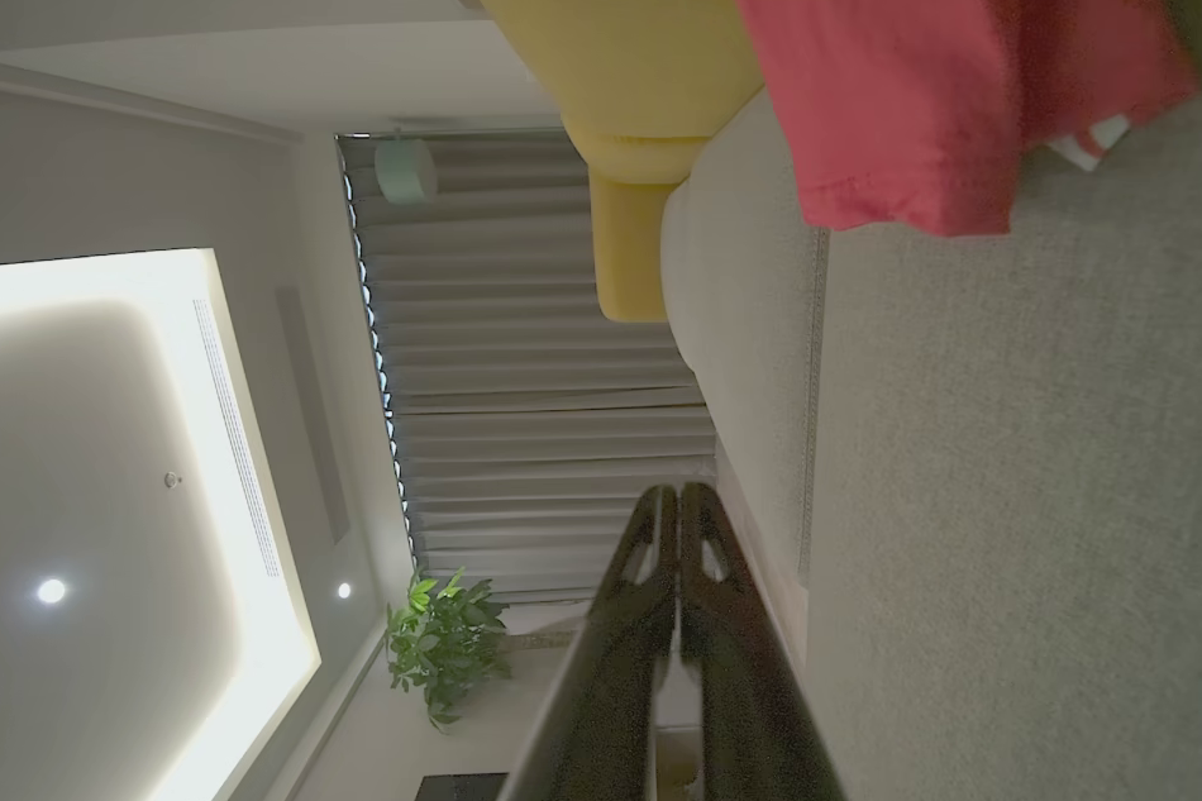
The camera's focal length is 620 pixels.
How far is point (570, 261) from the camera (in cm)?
350.1
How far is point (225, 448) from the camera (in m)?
2.932
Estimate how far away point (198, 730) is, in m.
2.725
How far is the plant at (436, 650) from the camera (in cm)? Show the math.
Real size ≈ 71.1 cm
Edges: (392, 687), (494, 602)
Size in the image = √((494 − 392)² + (687 − 602)²) = 133 px
Distance = focal length × real size / size in the image = 620 × 71.1 / 133 = 331.4 cm
